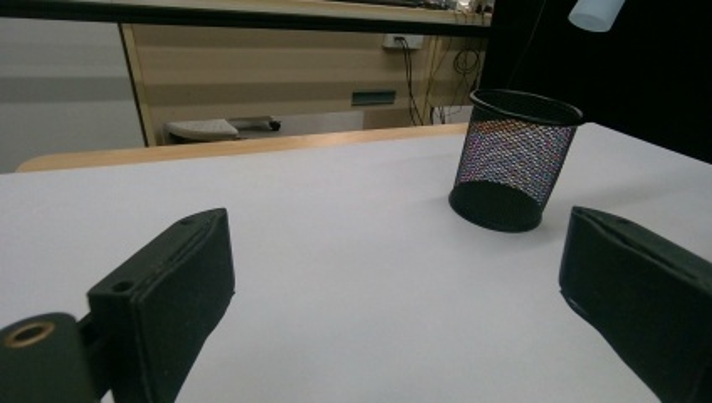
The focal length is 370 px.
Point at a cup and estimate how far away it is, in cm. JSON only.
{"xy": [514, 160], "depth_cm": 27.5}
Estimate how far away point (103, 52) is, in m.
1.094
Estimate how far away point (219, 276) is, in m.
0.085
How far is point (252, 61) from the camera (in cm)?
131.8
